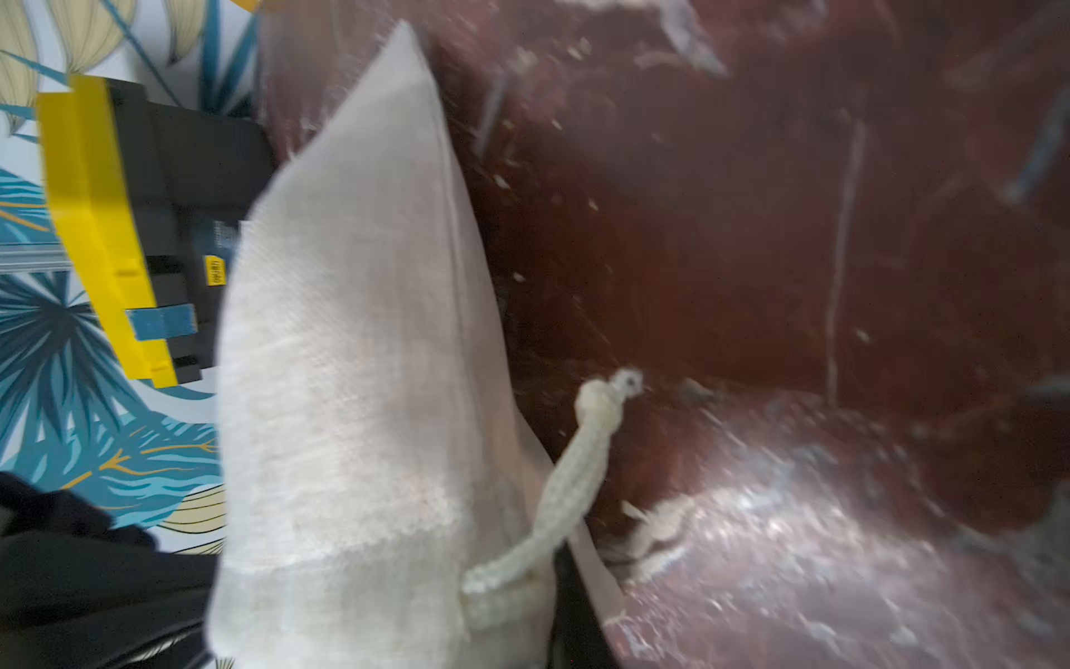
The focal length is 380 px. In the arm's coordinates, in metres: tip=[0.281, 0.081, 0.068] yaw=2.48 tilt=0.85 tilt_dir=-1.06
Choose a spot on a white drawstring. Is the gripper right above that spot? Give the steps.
White drawstring: pixel (496, 588)
Going straight down, the gripper lands at: (649, 459)
Gap right in the image ≈ 0.012 m (measured parallel to the ground, though from here the point appears left of the landing spot)
Gap up in the image ≈ 0.007 m (measured parallel to the ground, though from here the point appears below the landing spot)
Image right, in the arm's axes = (cos(yaw), sin(yaw)) = (cos(2.48), sin(2.48)) = (-0.789, 0.614)
Image up, in the arm's axes = (-sin(yaw), cos(yaw)) = (-0.614, -0.789)
Move = gap right · image right + gap up · image up = 0.012 · (-0.789, 0.614) + 0.007 · (-0.614, -0.789) = (-0.014, 0.002) m
Target = tip + move = (0.281, 0.081) + (-0.014, 0.002) = (0.267, 0.083) m
Length of the move = √((-0.014)² + 0.002²) = 0.014 m
Lined up (within 0.02 m)? 0.014 < 0.02, so yes
